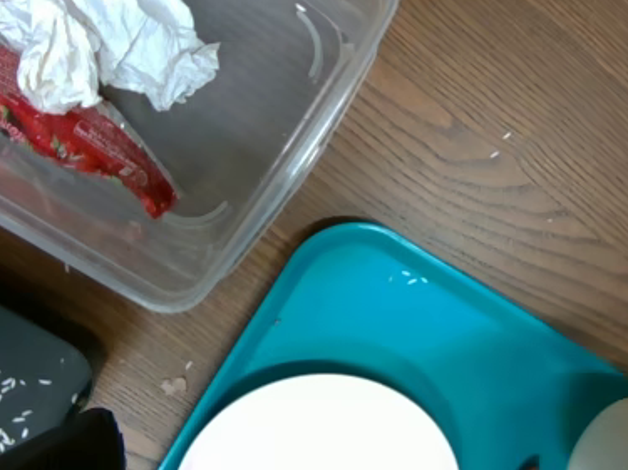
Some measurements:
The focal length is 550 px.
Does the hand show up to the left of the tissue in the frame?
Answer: no
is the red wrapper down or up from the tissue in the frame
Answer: down
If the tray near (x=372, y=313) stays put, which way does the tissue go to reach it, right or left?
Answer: right
